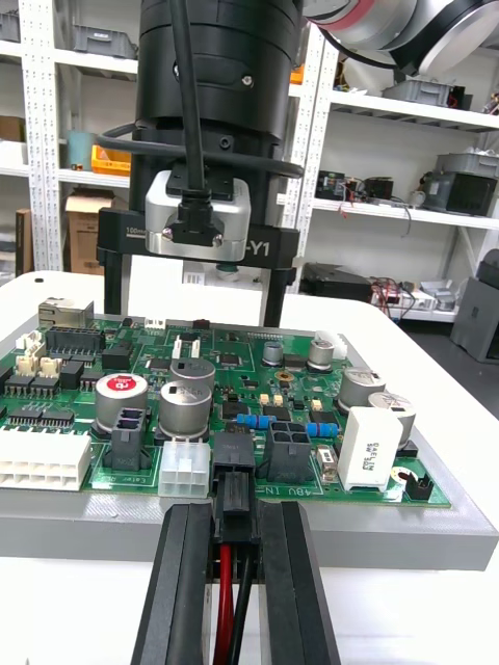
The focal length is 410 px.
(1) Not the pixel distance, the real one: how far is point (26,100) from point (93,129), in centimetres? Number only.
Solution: 58.0
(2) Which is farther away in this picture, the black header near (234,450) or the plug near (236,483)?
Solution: black header
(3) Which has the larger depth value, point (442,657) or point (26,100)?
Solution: point (26,100)
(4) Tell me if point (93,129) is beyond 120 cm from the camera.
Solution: yes
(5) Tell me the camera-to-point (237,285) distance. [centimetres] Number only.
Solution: 293.6
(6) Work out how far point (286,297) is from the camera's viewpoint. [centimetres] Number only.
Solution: 87.1
